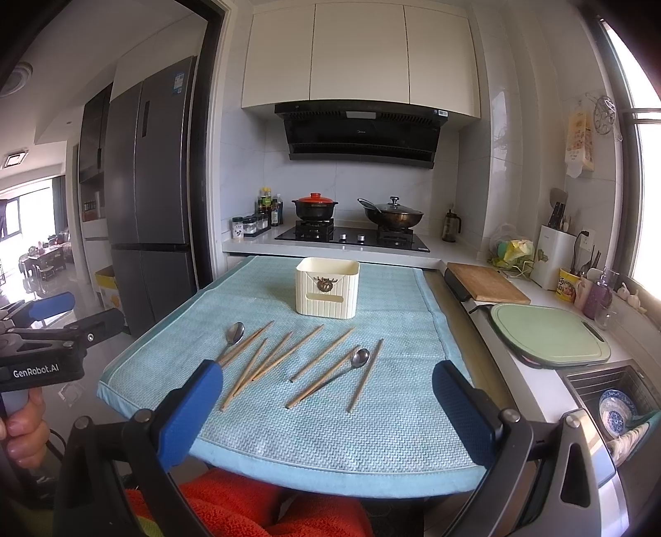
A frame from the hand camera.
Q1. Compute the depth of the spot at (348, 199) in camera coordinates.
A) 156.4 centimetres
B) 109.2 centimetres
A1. A

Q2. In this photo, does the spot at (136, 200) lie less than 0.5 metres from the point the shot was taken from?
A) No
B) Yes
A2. A

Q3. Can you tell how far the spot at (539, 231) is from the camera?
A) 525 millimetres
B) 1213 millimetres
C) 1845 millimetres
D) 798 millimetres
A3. D

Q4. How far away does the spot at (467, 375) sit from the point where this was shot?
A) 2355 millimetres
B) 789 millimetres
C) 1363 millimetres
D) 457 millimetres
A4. D

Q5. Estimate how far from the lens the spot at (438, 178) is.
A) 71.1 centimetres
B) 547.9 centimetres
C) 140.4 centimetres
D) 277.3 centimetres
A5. C

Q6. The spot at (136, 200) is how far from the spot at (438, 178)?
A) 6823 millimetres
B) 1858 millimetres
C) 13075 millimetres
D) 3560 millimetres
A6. B

